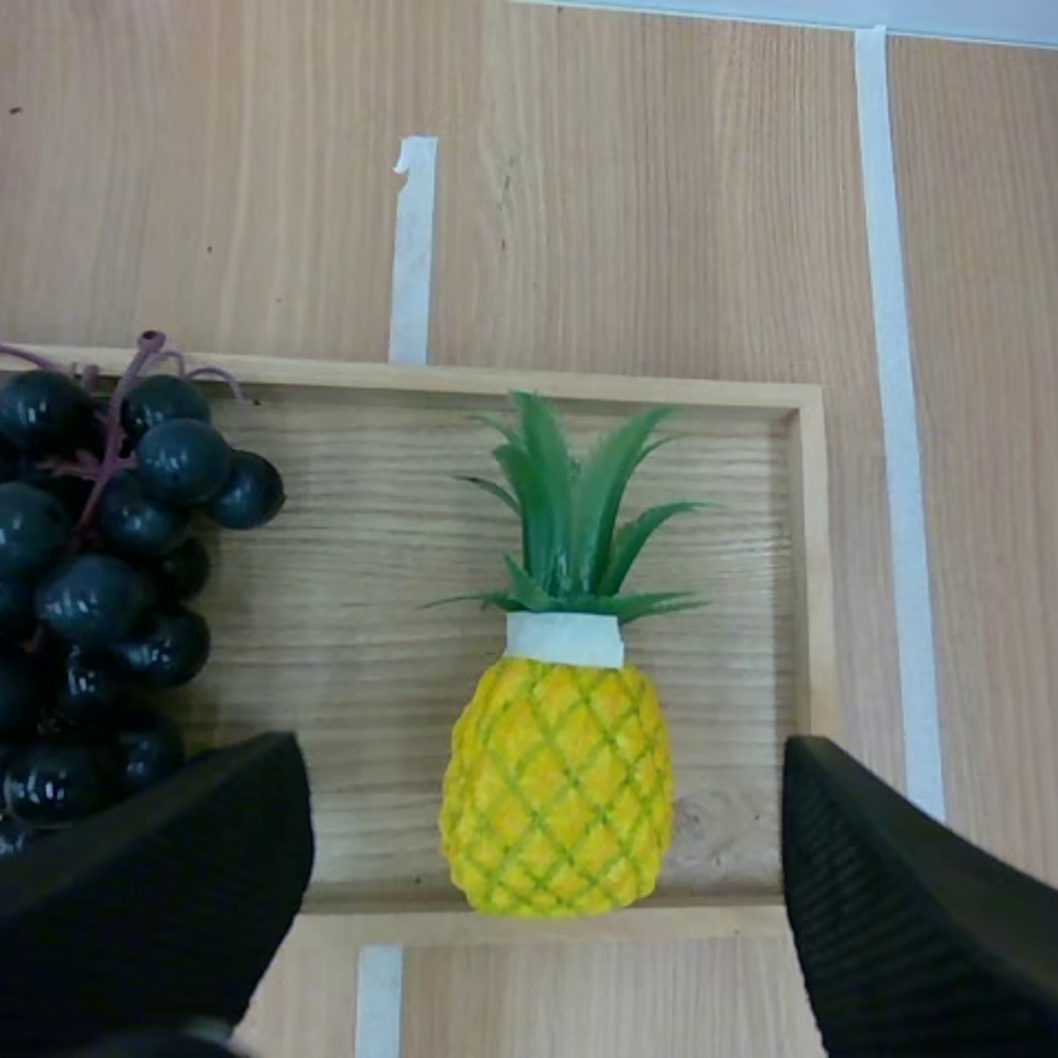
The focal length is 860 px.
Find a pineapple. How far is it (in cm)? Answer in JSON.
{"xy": [556, 792], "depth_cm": 19.3}
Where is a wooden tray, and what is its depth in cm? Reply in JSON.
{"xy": [331, 651], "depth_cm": 24.7}
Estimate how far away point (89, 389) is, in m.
0.23
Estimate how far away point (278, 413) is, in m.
0.26
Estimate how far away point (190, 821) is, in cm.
8.7
